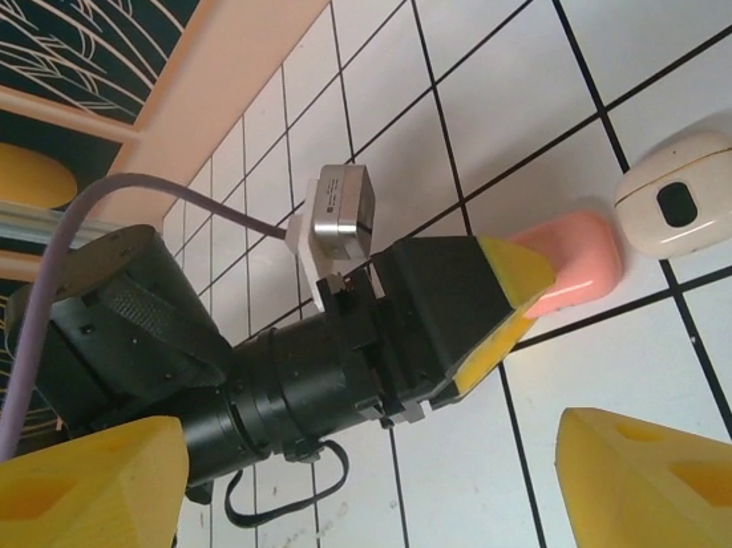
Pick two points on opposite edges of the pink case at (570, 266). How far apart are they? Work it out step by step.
True size ≈ 4.3 cm
Opposite edges: (556, 219), (581, 302)
Apparent size = √((581 − 556)² + (302 − 219)²) = 87 px
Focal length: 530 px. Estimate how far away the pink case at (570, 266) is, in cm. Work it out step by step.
Distance from the camera = focal length × true size ÷ apparent size = 530 × 4.3 ÷ 87 = 26.2 cm
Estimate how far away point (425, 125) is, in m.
0.384
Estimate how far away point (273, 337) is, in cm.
23.6
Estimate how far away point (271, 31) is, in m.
0.567
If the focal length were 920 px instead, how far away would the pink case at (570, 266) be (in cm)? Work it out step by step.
Distance from the camera = focal length × true size ÷ apparent size = 920 × 4.3 ÷ 87 = 45.5 cm
